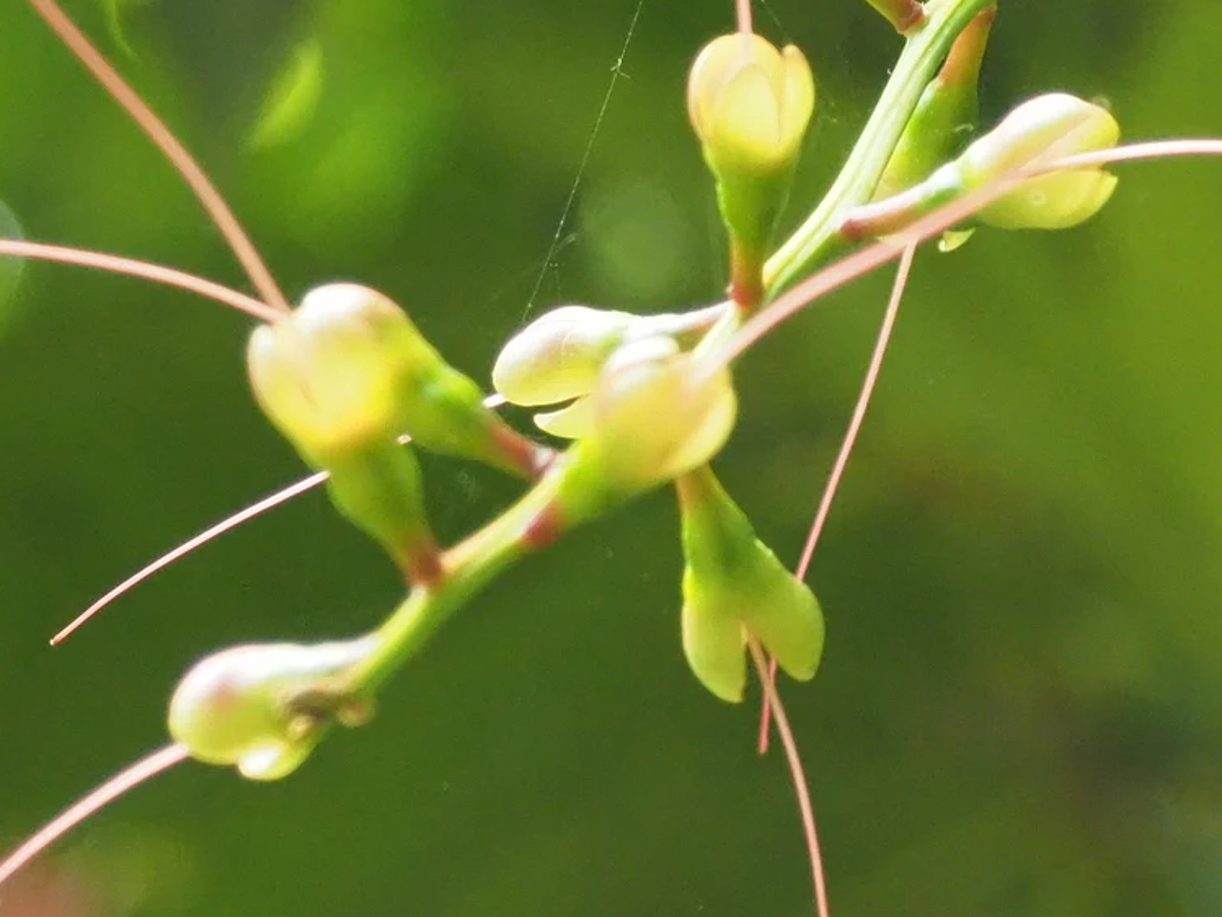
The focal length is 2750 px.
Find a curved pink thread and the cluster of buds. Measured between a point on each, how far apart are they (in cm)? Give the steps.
Curved pink thread: pixel (1098, 159), depth ≈ 15.9 cm
Cluster of buds: pixel (376, 413), depth ≈ 14.1 cm
Gap across the image ≈ 4.2 cm
Depth gap = 15.9 - 14.1 = 1.8 cm
Straight-line distance = √(gap across the image² + depth gap²) = √(4.2² + 1.8²) = 4.6 cm
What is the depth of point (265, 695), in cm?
13.2
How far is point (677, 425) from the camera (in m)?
0.137
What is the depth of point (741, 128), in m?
0.156
